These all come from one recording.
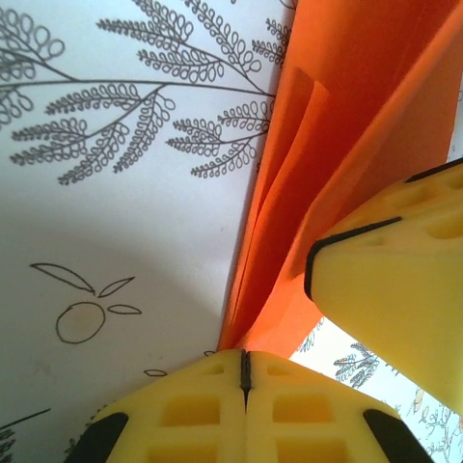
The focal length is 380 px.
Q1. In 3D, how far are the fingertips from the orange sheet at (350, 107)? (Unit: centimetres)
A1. approx. 7.7 centimeters

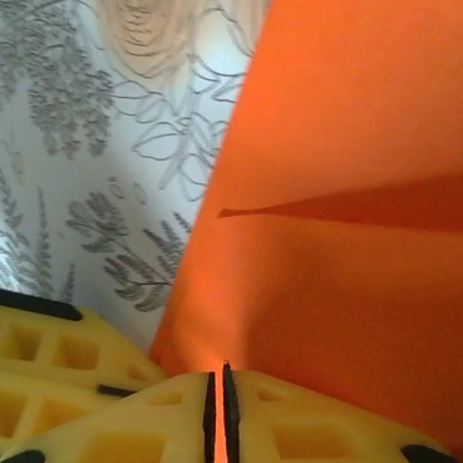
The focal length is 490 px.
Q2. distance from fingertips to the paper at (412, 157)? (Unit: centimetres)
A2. approx. 5.7 centimeters

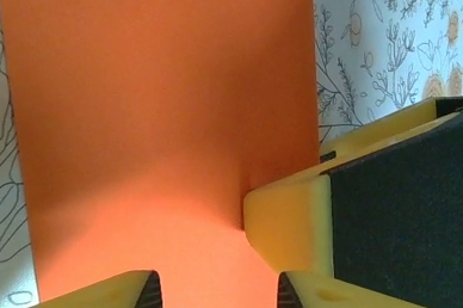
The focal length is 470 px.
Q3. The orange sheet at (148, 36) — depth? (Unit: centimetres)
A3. approx. 11.6 centimeters

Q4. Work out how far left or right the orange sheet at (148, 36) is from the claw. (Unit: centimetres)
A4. left 1.8 centimeters

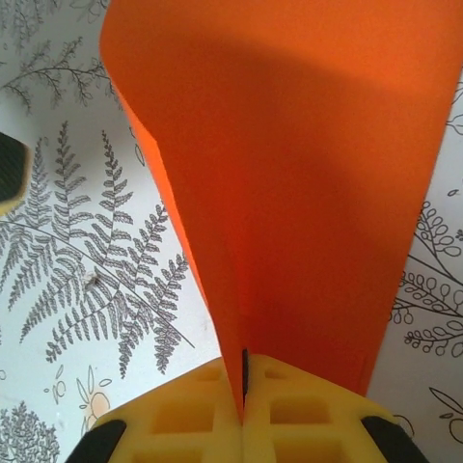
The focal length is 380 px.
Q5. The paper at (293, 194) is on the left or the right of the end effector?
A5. right

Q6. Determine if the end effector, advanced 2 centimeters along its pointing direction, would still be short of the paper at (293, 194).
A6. yep

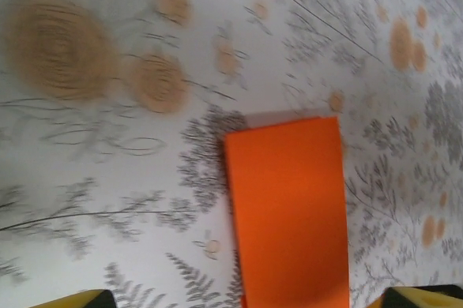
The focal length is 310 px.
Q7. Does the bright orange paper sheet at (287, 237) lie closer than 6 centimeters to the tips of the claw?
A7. nope

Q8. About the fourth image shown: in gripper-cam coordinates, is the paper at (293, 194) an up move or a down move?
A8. up

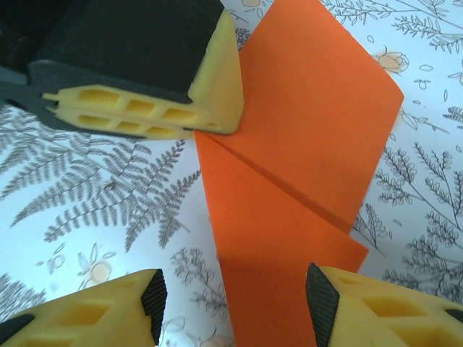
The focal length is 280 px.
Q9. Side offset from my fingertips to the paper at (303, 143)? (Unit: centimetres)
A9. right 3.5 centimeters

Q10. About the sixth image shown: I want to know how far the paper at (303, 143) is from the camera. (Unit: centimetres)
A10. approx. 14.3 centimeters

